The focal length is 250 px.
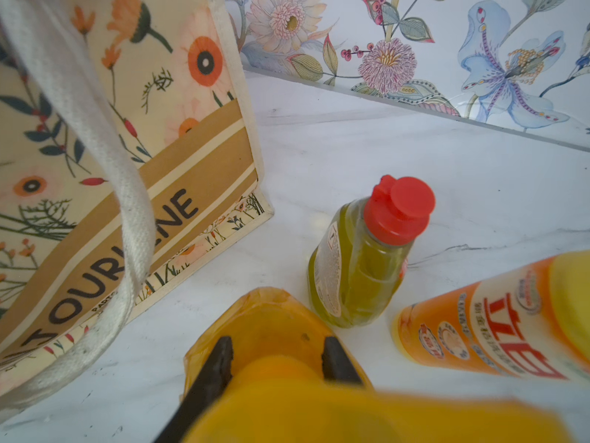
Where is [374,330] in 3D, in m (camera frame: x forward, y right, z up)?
(0.292, 0.088, -0.114)

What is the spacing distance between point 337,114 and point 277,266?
0.869ft

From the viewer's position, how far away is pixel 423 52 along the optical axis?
40.7 centimetres

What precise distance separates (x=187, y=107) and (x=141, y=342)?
0.801ft

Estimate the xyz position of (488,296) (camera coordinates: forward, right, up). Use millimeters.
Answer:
(161, 116, -42)

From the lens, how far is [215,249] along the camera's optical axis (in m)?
0.312

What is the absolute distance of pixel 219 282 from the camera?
0.298 metres

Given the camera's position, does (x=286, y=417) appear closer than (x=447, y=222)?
Yes

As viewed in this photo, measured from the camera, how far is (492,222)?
1.176 feet

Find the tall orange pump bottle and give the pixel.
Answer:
[272,318]

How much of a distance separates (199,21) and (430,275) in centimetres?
33.6

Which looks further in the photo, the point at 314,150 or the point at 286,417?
the point at 314,150

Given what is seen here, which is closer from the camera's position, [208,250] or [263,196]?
[208,250]

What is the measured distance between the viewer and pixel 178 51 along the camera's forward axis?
0.132 m

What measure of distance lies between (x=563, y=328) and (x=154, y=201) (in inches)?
9.35

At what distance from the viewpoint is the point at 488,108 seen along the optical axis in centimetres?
45.1

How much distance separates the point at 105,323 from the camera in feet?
0.465

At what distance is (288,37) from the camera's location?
0.430 m
